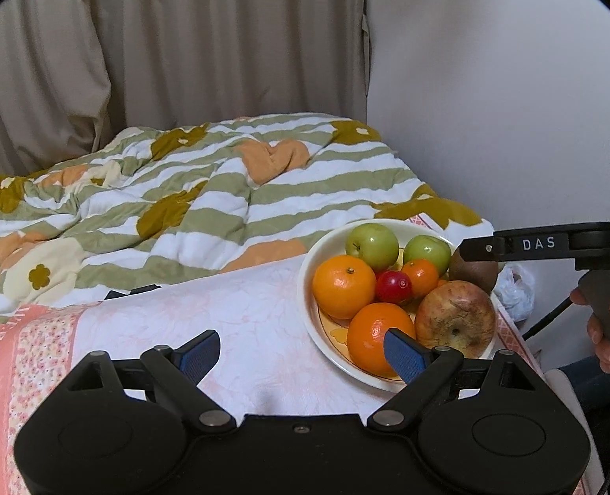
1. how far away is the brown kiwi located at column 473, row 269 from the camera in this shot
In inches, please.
9.6 inches.
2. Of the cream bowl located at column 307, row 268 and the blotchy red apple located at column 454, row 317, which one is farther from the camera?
The cream bowl.
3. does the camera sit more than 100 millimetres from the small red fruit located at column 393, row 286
Yes.
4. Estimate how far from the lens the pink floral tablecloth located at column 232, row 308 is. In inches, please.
11.2 inches.
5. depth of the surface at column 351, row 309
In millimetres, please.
246 millimetres.
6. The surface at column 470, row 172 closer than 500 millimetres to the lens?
No.
